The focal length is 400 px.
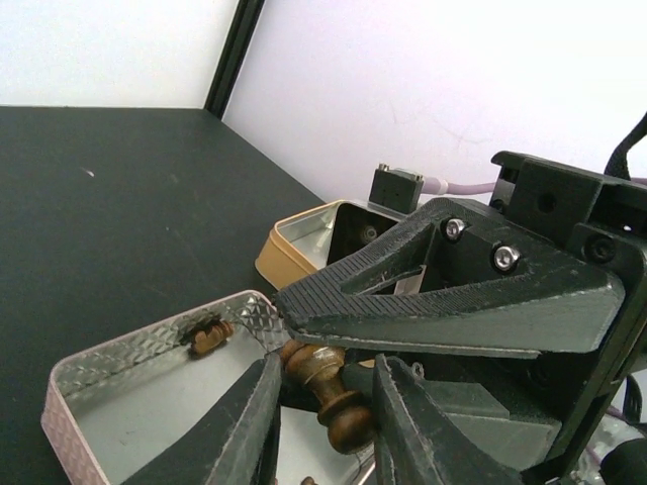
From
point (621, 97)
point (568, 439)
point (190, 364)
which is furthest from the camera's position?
point (621, 97)

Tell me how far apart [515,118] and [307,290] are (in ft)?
1.79

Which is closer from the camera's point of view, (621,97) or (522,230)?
(522,230)

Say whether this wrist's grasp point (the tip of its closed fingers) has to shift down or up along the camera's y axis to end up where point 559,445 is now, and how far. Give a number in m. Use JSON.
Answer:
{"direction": "down", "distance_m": 0.025}

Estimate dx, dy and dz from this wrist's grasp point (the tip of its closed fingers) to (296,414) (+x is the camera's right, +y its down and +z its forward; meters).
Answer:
(-0.024, 0.109, 0.235)

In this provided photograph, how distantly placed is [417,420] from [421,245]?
7.3cm

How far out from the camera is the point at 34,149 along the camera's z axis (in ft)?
1.43

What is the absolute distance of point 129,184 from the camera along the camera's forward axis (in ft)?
1.53

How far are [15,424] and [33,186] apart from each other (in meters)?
0.25

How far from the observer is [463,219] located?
127 millimetres

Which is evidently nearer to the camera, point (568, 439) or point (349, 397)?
point (349, 397)

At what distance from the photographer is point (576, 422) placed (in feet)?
0.37

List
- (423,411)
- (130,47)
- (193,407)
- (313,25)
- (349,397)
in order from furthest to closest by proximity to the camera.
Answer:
1. (313,25)
2. (130,47)
3. (193,407)
4. (349,397)
5. (423,411)

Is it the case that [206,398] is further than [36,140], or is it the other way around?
[36,140]

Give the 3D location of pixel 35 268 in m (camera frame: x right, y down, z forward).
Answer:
(-0.239, 0.019, 0.324)

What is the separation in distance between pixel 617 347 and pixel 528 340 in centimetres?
3.0

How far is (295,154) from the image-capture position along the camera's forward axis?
0.72 meters

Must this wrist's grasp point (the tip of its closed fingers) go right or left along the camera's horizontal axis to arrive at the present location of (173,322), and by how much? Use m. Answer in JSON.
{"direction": "left", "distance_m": 0.114}

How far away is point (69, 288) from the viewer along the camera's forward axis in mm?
324

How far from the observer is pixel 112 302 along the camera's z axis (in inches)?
13.11

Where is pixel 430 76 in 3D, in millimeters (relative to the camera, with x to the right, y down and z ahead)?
(154, -248, 579)

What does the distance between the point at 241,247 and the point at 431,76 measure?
0.37 m

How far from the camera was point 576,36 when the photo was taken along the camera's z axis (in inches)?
19.11

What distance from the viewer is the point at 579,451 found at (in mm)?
129

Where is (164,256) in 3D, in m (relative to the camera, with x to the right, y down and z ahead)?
(-0.164, 0.011, 0.402)

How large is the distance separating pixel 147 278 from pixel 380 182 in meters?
0.27

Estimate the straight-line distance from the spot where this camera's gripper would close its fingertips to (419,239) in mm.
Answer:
55
